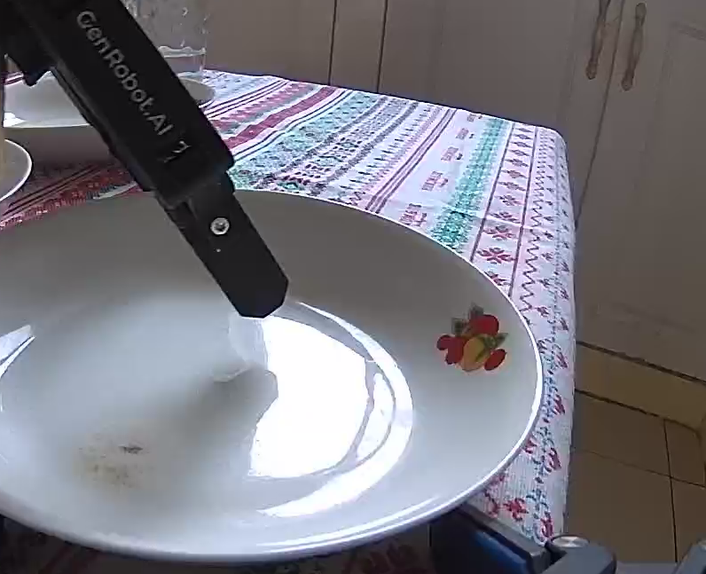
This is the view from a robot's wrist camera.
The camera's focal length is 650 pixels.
Prompt: What depth would a depth sensor at the camera report for the point at (189, 53)?
Response: 552 mm

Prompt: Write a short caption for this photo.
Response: Robot gripper over a plate

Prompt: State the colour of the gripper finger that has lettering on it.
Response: Black

Prompt: depth check: the tiled floor at (651, 447) beyond the patterned tablecloth at (427, 163)? (yes/no)
Response: yes

Prompt: i need the depth for the point at (345, 156)
Response: 429 mm

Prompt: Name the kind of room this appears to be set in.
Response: A kitchen

